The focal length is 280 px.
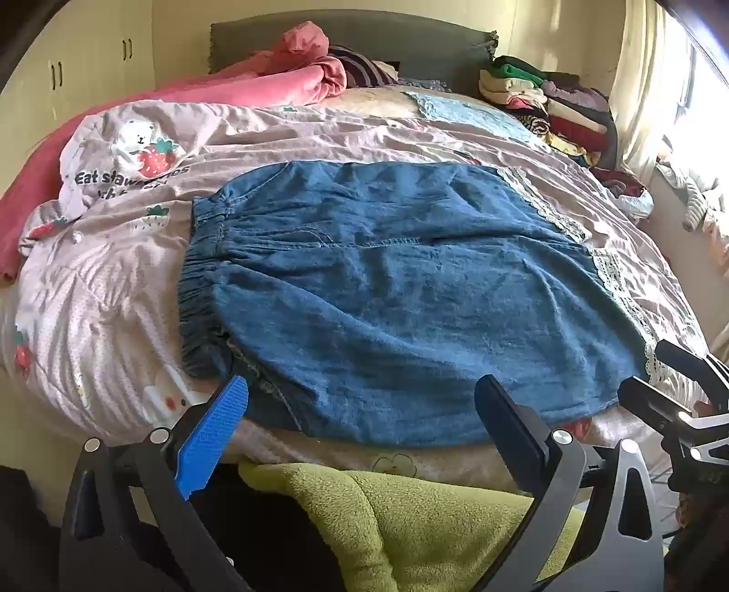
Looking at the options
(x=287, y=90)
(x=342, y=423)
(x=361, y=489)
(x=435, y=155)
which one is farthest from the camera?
(x=287, y=90)

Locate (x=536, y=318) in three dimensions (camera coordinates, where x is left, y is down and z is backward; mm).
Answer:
(-148, 16, -203)

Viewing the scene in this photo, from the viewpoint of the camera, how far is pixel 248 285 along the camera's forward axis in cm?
18.4

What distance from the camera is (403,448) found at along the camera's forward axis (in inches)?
6.31

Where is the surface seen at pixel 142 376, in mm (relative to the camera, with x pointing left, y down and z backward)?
(172, 61, -163)

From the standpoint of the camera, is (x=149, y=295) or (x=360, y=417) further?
(x=149, y=295)

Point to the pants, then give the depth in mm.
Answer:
(388,297), 204 mm

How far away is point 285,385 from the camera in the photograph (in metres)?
0.155

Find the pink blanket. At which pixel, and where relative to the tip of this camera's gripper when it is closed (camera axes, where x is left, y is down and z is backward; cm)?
[283, 78], offset (24.6, -73.7, -52.4)

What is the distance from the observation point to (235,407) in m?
0.095

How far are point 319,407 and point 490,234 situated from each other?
0.777 feet

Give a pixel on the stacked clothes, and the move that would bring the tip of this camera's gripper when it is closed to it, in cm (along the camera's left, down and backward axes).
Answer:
[560,105], offset (-125.8, -126.2, -97.0)

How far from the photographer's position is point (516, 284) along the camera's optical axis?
0.721ft

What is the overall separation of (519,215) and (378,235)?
0.723 ft

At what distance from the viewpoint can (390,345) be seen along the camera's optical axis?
176mm

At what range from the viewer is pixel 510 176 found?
412mm

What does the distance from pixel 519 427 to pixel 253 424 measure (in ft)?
0.509

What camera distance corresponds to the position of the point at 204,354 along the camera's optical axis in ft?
0.537

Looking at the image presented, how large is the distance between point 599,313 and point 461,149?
0.403 m

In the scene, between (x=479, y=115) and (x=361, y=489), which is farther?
(x=479, y=115)
